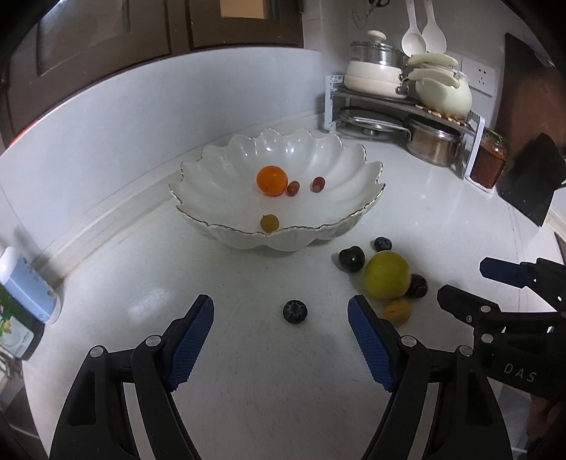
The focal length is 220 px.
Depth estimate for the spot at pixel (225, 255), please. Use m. Roughly 0.257m.
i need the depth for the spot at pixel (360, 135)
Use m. Roughly 0.544m.
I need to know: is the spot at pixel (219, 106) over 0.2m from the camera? Yep.
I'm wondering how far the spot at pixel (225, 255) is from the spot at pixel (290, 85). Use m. Roughly 0.447m.
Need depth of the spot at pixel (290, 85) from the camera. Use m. Roughly 0.437m.
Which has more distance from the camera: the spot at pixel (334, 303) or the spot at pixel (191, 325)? The spot at pixel (334, 303).
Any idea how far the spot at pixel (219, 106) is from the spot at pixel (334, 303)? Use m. Roughly 0.390m.
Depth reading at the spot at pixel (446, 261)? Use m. Roughly 0.225m.
